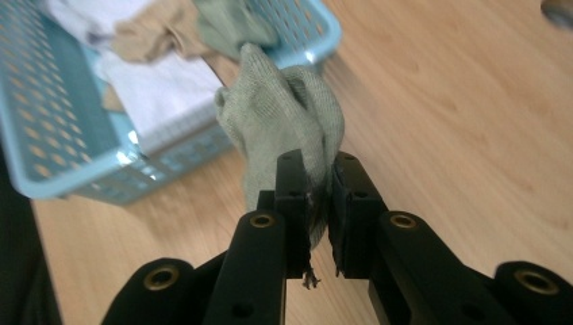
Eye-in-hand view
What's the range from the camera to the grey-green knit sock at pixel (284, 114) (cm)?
9.9 centimetres
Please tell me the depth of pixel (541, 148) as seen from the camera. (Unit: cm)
24.0 centimetres
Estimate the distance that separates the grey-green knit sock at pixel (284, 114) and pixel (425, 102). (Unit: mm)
205 millimetres
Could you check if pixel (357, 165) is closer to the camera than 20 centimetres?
Yes
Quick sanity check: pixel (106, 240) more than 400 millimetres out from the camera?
No
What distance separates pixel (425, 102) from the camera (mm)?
259 millimetres
